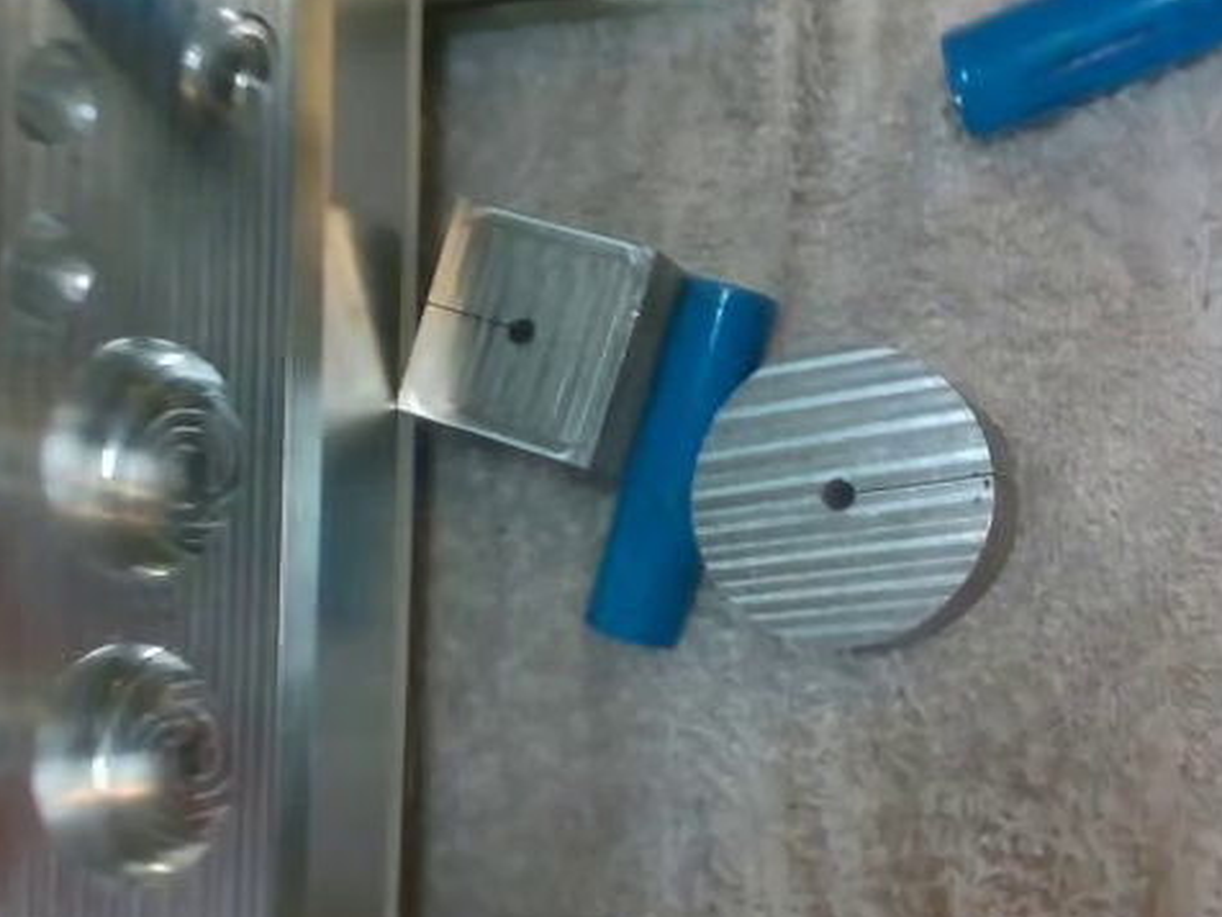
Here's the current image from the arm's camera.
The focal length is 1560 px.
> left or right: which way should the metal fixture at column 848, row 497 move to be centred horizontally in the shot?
left
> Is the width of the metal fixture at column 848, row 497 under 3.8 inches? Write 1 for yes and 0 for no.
1
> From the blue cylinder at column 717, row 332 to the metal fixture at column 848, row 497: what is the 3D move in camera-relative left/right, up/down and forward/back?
right: 0.8 inches, down: 1.2 inches and back: 0.7 inches
